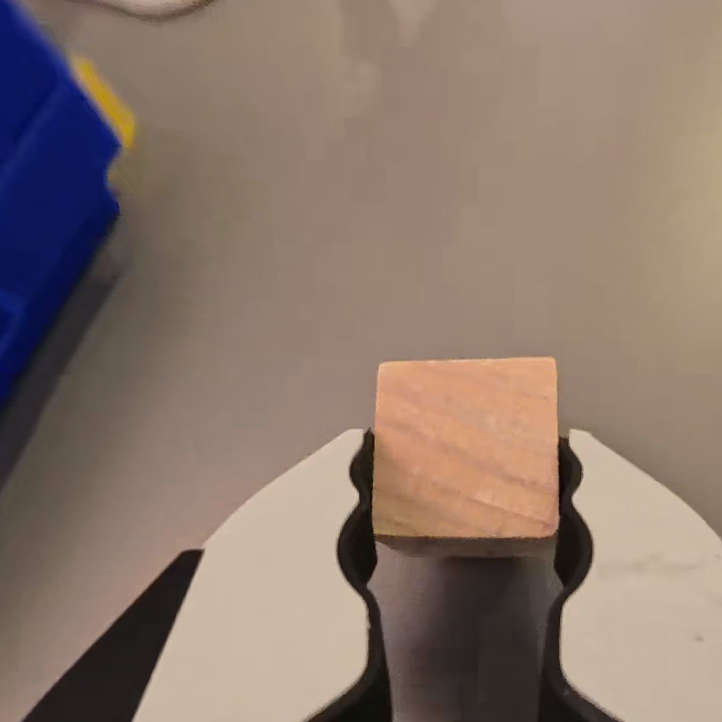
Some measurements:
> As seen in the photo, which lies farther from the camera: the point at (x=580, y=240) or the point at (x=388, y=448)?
the point at (x=580, y=240)
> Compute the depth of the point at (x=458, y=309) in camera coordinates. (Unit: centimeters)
approximately 19.1 cm
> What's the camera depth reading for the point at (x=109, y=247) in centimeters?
approximately 24.2 cm
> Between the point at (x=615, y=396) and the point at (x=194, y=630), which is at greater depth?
the point at (x=615, y=396)
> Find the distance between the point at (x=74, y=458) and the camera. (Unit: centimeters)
approximately 20.8 cm
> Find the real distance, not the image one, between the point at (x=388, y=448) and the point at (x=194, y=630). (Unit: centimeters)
approximately 5.6 cm
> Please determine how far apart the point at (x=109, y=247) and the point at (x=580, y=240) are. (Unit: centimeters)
approximately 16.5 cm
